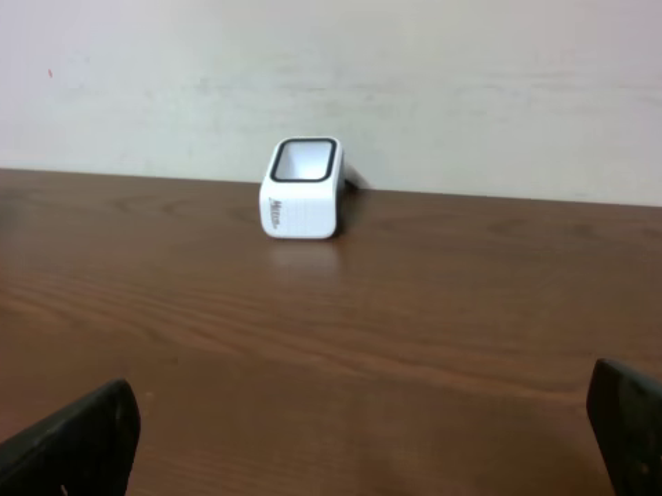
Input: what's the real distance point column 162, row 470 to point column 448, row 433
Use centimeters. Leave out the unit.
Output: 18
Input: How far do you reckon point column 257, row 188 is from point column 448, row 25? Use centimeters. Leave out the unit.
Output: 34
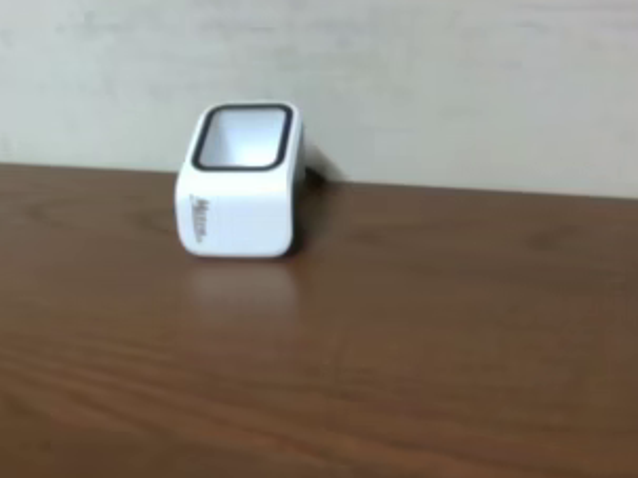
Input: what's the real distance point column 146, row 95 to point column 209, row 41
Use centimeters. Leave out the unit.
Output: 9
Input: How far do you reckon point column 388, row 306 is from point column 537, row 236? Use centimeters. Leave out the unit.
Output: 15
